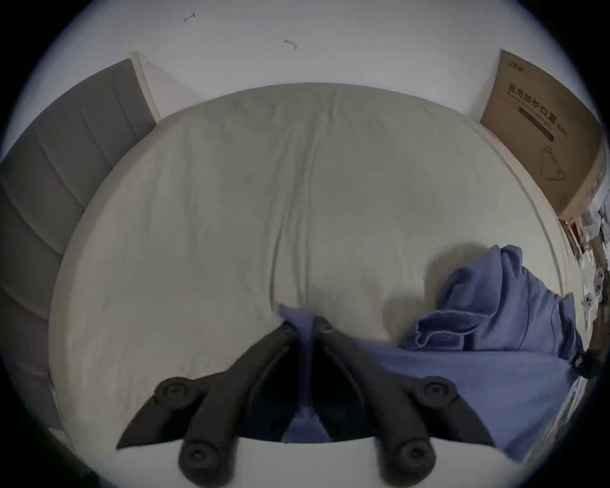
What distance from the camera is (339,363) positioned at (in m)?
0.064

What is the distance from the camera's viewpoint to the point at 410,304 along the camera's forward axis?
0.113 meters

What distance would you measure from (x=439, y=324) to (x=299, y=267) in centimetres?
11.7

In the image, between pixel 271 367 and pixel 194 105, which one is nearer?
pixel 271 367

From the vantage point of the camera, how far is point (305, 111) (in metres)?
0.298

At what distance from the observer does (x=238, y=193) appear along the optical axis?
0.578 feet

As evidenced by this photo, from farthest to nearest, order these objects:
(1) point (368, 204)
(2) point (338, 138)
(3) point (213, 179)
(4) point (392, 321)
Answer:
1. (2) point (338, 138)
2. (3) point (213, 179)
3. (1) point (368, 204)
4. (4) point (392, 321)

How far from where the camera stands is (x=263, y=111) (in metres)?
0.315

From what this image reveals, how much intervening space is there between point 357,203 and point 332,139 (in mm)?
129

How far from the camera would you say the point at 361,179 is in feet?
0.589

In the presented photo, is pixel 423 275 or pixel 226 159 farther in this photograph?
pixel 226 159

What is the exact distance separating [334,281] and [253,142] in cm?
23.0

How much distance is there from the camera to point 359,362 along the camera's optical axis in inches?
2.47

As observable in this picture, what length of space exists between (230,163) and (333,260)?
18.2 centimetres

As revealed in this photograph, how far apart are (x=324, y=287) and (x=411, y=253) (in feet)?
0.260

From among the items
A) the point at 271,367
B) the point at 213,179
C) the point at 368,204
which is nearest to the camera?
the point at 271,367

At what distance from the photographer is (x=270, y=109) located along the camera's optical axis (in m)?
0.318

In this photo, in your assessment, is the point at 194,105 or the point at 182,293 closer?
the point at 182,293

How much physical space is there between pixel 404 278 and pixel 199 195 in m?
0.221

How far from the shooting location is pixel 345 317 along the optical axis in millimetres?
112

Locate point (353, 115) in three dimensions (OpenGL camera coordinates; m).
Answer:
(0.093, 0.251, -0.284)

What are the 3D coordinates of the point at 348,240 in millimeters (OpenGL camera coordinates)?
(35, 4, -142)

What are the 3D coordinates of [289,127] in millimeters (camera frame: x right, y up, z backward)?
(-25, 190, -254)
